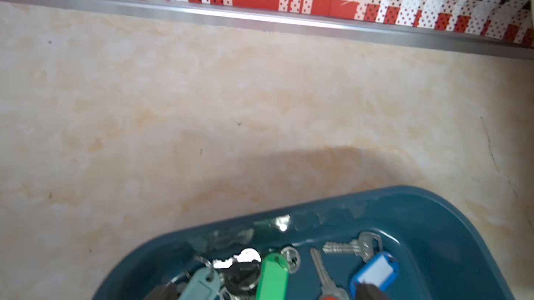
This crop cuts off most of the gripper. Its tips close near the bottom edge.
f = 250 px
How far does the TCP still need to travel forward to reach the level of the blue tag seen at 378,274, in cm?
7.8 cm.
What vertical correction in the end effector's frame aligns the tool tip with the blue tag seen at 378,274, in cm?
8.4 cm down.
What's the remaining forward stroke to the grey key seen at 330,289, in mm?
70 mm.
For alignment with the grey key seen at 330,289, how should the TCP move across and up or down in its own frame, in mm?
54 mm to the right, 91 mm down.
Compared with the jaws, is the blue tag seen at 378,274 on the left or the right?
Right.
